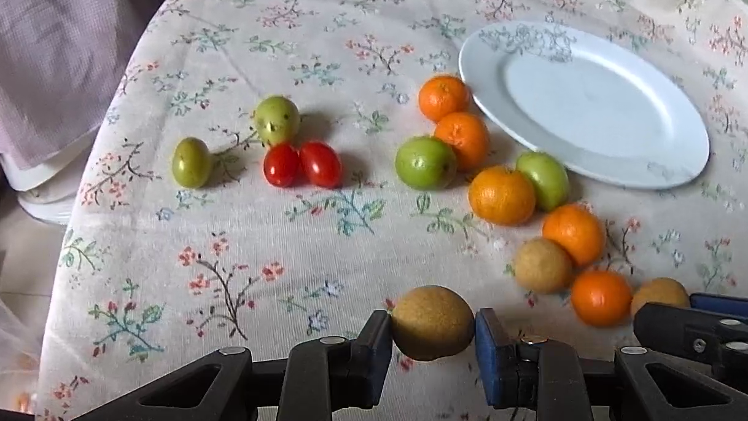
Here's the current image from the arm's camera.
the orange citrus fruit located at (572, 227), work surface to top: 0.026m
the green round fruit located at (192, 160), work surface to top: 0.021m
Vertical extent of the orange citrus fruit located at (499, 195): 0.025m
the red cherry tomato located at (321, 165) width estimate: 0.021m
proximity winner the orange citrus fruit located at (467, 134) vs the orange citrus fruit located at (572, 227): The orange citrus fruit located at (572, 227)
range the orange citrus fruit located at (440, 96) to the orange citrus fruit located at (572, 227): 0.118m
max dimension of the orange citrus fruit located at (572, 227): 0.033m
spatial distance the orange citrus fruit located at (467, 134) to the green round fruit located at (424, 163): 0.035m
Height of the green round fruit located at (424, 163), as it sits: 0.025m
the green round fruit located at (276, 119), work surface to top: 0.022m
